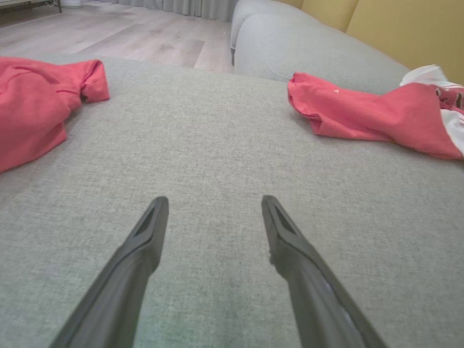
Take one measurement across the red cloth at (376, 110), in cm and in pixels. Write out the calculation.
Physical size ≈ 14.9 cm
Endpoints: (288, 93), (443, 123)
Size in the image = √((443 - 288)² + (123 - 93)²) = 158 px
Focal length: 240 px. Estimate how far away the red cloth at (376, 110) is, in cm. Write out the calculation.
Distance from the camera = focal length · physical size / size in the image = 240 · 14.9 / 158 = 22.6 cm
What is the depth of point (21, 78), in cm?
15.9
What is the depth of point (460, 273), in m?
0.144
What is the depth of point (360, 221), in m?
0.163
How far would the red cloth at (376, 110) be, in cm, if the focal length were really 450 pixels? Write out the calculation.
Distance from the camera = focal length · physical size / size in the image = 450 · 14.9 / 158 = 42.4 cm
